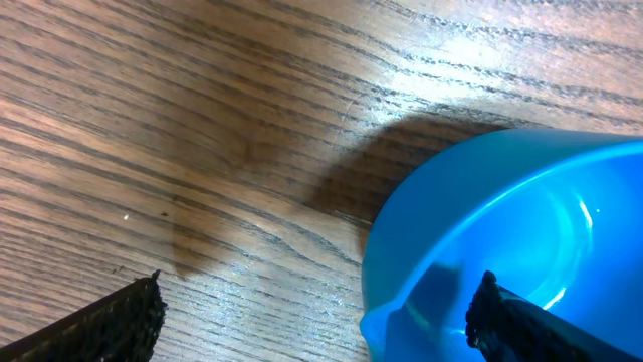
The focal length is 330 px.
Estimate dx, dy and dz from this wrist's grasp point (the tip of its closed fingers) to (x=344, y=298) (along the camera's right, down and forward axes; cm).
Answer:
(0.8, 0.5, 1.4)

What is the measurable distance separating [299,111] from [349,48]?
21 mm

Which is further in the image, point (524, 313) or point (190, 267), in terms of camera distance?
point (190, 267)

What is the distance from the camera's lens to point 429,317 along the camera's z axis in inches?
4.19

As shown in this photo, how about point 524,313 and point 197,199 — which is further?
point 197,199

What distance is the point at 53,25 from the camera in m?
0.086

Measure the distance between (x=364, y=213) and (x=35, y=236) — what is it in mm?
104

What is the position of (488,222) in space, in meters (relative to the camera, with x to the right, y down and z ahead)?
(0.050, 0.012, 0.099)

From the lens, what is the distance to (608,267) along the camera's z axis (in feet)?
0.307

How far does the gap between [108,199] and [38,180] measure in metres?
0.021

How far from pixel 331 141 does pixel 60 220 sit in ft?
0.287

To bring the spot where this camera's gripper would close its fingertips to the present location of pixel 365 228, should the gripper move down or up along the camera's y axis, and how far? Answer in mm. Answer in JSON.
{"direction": "up", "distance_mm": 19}

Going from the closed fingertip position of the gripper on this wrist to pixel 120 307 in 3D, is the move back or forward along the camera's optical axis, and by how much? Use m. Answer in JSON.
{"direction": "back", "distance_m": 0.018}

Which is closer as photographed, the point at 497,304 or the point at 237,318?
the point at 497,304

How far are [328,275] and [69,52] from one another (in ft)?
0.321

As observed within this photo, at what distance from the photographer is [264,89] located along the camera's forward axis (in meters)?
0.091

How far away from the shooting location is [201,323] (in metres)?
0.111

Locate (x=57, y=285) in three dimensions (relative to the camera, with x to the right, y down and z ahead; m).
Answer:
(-0.088, 0.034, 0.107)

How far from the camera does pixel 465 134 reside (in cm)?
9.4

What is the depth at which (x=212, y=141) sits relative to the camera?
94mm

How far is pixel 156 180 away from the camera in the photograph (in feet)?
0.319

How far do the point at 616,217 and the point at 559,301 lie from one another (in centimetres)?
3.1

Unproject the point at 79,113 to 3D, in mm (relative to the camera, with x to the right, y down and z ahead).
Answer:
(-69, -19, 92)

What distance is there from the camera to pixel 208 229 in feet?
0.334

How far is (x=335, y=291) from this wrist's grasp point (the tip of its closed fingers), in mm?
14
